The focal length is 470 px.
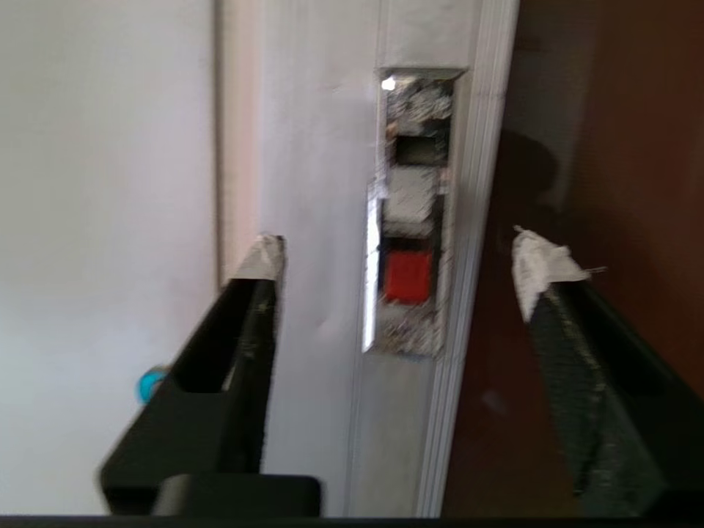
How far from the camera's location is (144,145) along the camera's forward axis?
376 mm

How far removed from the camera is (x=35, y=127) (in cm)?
38.7

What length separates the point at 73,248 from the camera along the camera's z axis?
0.41 meters

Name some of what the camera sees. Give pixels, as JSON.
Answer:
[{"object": "red latch", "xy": [407, 276]}]

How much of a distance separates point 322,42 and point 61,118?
0.23 meters

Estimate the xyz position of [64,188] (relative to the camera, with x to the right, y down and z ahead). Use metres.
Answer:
(-0.243, -0.063, 0.399)

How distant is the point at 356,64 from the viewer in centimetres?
29.8

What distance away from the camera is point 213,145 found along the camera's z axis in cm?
36.5

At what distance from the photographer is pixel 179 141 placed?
0.37m

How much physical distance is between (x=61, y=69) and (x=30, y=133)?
6.1cm

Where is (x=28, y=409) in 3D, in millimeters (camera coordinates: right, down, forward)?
(-321, 144, 468)

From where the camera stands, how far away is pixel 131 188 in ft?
1.27

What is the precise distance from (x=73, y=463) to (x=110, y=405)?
8.9 centimetres

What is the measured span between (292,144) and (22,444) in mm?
428

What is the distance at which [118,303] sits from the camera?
42.0cm
